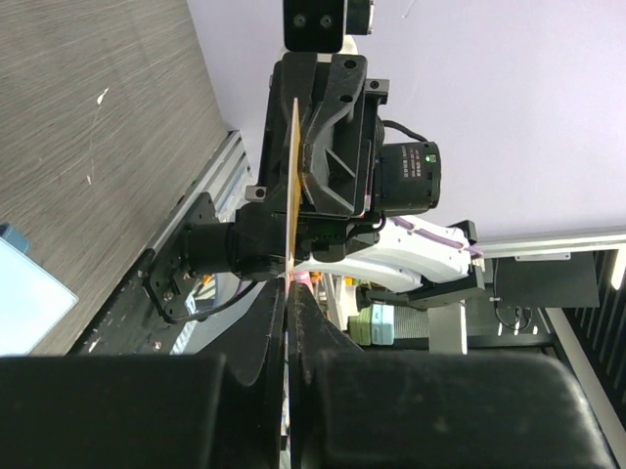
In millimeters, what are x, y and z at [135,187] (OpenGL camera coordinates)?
(-188, 50, -438)

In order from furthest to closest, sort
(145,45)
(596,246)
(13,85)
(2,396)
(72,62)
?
1. (596,246)
2. (145,45)
3. (72,62)
4. (13,85)
5. (2,396)

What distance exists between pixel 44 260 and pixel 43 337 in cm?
5.8

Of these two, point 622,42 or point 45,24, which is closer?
point 45,24

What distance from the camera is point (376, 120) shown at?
28.1 centimetres

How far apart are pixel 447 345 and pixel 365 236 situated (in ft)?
2.591

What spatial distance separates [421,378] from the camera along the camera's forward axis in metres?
0.034

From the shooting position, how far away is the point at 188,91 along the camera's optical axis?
22.83 inches

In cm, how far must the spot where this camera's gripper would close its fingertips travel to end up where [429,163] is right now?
22.8

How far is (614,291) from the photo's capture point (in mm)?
4079

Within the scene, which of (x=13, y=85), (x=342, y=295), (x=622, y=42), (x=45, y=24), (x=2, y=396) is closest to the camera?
(x=2, y=396)

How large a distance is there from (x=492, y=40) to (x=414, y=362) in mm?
707

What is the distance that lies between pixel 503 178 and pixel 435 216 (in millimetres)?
135

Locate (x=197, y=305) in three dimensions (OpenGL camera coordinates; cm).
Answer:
(-15.0, -9.2, -54.0)

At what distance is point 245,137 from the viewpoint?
2.533ft

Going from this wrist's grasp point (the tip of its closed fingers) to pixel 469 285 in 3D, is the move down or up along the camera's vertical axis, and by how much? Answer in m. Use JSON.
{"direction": "down", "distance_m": 0.045}

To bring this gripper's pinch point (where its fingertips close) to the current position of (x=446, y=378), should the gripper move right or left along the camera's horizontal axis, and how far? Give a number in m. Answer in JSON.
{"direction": "right", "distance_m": 0.021}

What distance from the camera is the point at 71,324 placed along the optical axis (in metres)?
0.334

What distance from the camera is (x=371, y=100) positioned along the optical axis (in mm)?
281

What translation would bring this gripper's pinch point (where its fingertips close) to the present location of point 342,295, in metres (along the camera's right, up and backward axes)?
(0.116, -0.201, -1.377)

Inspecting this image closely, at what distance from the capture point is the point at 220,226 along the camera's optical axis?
20.08 inches

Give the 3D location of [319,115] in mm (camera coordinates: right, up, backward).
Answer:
(3, 62, -221)

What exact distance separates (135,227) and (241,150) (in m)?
0.372

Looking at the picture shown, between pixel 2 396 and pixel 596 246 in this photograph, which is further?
pixel 596 246

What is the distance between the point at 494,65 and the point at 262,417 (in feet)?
2.335

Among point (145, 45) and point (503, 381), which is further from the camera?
point (145, 45)

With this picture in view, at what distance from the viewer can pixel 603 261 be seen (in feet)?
13.733
